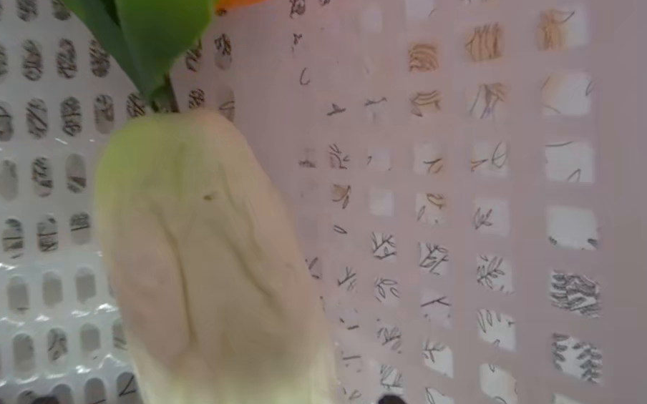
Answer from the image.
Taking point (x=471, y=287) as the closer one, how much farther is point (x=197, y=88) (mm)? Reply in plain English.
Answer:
31 mm more distance.
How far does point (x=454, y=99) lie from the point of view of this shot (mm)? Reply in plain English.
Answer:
I'd say 107 mm.
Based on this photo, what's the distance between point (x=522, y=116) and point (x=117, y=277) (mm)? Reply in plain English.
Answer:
About 87 mm.
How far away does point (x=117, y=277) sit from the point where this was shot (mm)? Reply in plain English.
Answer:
It's 103 mm away.
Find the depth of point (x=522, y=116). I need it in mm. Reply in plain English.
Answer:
I'd say 95 mm.
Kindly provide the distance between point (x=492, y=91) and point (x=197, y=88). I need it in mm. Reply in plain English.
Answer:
About 84 mm apart.
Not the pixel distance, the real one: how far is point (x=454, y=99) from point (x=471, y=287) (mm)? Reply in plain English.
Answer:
I get 37 mm.
